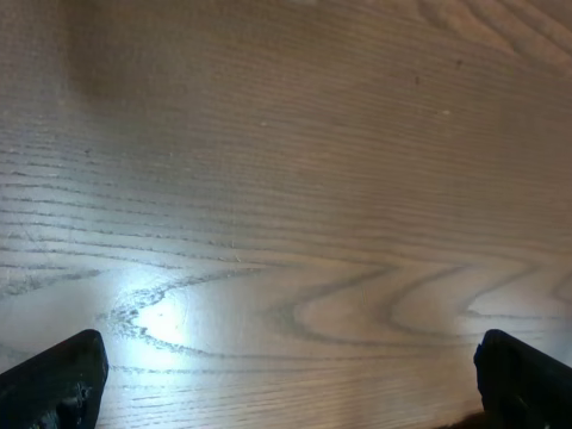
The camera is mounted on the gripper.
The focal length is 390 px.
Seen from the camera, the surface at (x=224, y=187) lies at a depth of 24.6 cm.
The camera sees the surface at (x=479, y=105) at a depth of 31.1 cm.
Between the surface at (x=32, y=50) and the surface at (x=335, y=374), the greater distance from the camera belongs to the surface at (x=335, y=374).
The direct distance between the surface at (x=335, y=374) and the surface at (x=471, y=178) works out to 20.9 cm.
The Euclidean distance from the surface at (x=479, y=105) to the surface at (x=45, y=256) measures 32.7 cm.
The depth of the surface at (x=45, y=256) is 21.7 cm.
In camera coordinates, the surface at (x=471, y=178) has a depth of 33.3 cm.
